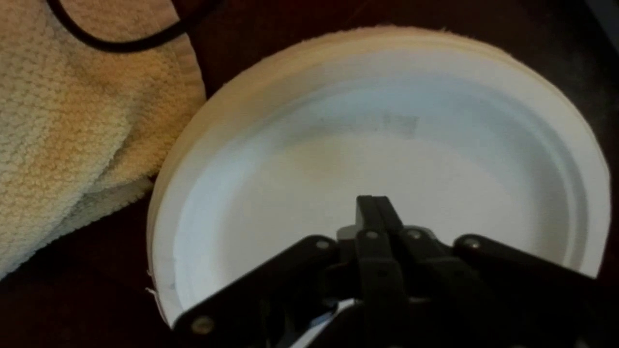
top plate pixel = <290, 193>
